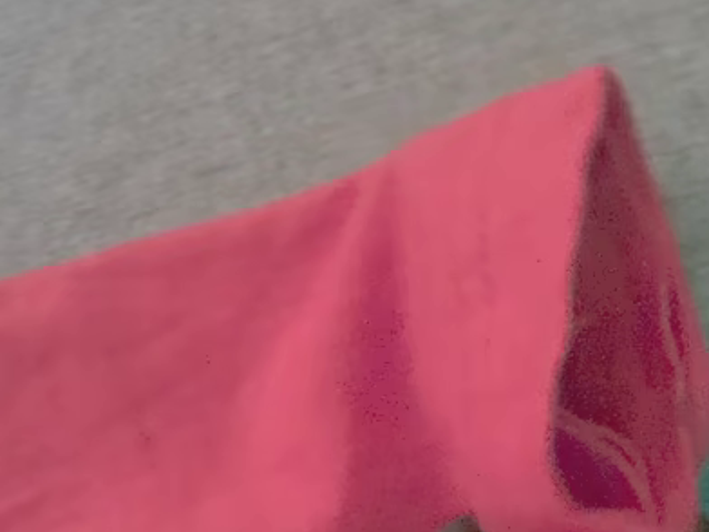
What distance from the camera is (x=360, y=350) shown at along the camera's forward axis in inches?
4.00

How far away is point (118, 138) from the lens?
15.7 centimetres

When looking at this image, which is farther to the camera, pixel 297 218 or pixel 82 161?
pixel 82 161

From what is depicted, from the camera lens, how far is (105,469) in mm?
109

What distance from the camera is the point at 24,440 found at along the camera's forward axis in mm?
114

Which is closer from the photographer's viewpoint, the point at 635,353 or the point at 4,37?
the point at 635,353

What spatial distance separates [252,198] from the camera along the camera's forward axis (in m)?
0.14

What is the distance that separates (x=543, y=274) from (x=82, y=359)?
2.31 inches

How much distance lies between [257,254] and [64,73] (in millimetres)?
72

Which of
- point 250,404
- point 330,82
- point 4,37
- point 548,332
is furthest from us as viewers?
point 4,37

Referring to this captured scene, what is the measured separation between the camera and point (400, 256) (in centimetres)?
10.4

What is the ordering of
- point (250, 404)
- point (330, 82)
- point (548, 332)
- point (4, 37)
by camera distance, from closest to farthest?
point (548, 332) < point (250, 404) < point (330, 82) < point (4, 37)

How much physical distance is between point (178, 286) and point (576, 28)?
2.62 inches

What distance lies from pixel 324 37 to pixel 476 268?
0.232 feet

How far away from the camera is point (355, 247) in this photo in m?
0.11

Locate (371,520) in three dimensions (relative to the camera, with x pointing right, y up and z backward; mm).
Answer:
(1, -26, -92)

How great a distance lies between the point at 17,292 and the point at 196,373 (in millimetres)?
27

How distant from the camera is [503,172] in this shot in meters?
0.10

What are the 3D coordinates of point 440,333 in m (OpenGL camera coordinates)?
(0.009, -0.007, -0.093)

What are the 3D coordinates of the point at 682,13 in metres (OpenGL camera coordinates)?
(0.046, 0.036, -0.129)

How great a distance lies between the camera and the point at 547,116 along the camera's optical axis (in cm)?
10.1

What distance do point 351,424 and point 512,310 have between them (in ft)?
0.07

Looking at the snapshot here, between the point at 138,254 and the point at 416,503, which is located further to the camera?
the point at 138,254
